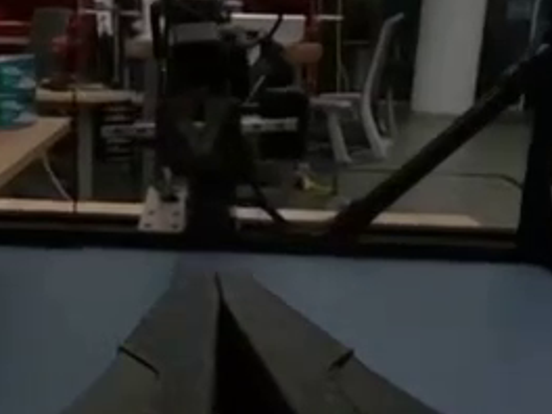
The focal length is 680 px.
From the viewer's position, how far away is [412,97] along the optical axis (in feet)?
16.249

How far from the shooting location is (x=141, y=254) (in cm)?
74.9

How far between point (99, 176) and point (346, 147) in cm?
123.1

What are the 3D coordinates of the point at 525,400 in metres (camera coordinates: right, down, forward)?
(0.175, 0.139, 0.527)

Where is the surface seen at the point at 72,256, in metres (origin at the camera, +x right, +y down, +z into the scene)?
(-0.228, 0.055, 0.731)

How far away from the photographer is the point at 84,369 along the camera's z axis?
1.652 feet

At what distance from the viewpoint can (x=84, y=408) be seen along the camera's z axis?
6.2cm

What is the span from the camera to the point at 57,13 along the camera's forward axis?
3556 mm

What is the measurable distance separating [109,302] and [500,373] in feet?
1.098

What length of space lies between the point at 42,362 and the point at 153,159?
0.649ft

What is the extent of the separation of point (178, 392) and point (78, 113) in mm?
3053

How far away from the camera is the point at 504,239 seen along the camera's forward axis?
83.1 centimetres

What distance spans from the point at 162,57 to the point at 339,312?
0.286 metres

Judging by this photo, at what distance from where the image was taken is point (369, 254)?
79.5 cm

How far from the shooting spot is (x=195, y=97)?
0.591 meters

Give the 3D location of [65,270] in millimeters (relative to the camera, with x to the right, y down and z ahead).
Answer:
(-222, 68, 689)

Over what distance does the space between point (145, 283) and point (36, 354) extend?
169 mm

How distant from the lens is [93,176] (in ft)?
10.351
